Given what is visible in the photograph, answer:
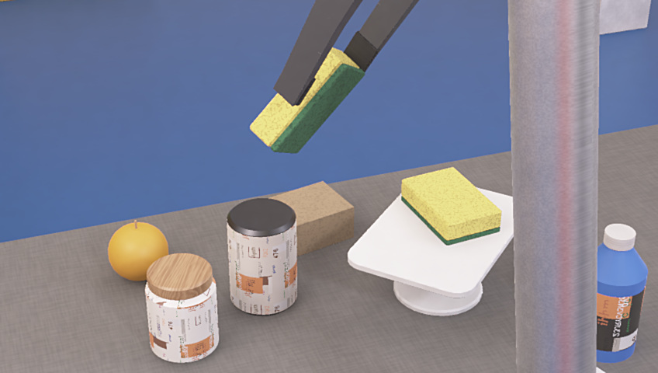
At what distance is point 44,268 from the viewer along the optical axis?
1.345m

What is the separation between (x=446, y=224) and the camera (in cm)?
122.9

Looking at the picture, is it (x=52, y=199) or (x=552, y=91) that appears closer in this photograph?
(x=552, y=91)

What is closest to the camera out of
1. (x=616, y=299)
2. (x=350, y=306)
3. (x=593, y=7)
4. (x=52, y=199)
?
(x=593, y=7)

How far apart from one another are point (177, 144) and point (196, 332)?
5.785 feet

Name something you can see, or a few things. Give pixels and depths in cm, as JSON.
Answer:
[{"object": "box", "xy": [319, 217], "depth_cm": 135.9}, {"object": "sponge", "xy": [313, 110], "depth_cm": 96.2}]

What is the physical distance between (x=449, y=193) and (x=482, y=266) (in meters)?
0.107

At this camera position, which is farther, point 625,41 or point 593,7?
point 625,41

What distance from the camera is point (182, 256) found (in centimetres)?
119.7

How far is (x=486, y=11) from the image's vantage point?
3.659 metres

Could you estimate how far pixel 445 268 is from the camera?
3.953ft

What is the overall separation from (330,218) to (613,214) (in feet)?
1.186

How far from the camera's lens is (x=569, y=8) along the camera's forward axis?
28.27 inches

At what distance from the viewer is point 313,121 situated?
986 millimetres

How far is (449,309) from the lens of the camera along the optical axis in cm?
126.6

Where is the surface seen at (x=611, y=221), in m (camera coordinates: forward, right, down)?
(1.436, 0.349, 0.043)

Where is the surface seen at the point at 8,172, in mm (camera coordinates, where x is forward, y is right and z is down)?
(2787, -765, -34)

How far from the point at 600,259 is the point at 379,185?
40.9 cm
